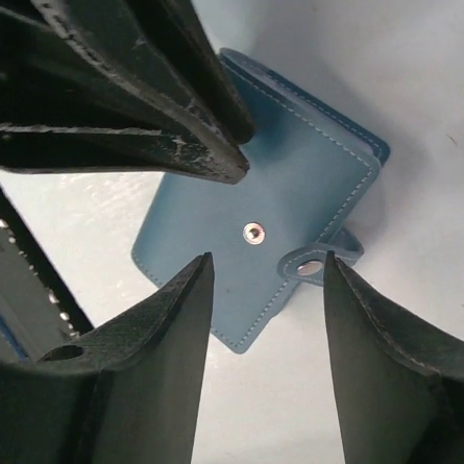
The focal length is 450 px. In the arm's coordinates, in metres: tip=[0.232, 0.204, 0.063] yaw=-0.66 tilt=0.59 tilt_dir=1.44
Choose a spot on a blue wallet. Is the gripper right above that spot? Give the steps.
Blue wallet: at (266, 221)
Spot straight below the gripper: (290, 232)
Offset right in the picture ≈ -0.010 m
Offset up in the picture ≈ 0.003 m
Picture right, in the arm's axes = (cos(yaw), sin(yaw)) = (cos(-0.66), sin(-0.66)) = (0.790, -0.613)
Picture up, in the arm's axes = (-sin(yaw), cos(yaw)) = (0.613, 0.790)
Move = offset right * picture right + offset up * picture up = -0.010 * (0.790, -0.613) + 0.003 * (0.613, 0.790) = (-0.006, 0.009) m
New position = tip + move = (0.232, 0.204) + (-0.006, 0.009) = (0.226, 0.213) m
Length of the move = sqrt((-0.006)^2 + 0.009^2) = 0.011 m
Lined up (within 0.02 m)? 0.011 < 0.02, so yes
